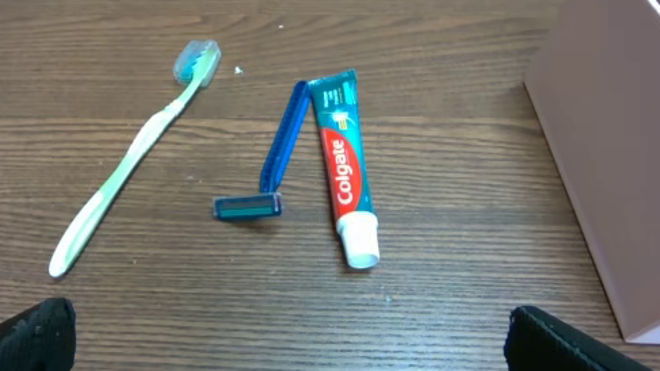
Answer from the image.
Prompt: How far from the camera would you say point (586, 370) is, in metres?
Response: ~0.075 metres

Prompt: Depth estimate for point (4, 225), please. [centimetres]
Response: ~23.3 centimetres

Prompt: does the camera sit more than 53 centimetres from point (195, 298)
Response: Nope

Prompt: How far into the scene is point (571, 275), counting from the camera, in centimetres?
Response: ~23.6 centimetres

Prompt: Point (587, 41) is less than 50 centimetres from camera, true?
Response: Yep

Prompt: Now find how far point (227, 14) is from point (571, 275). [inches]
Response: ~12.2 inches

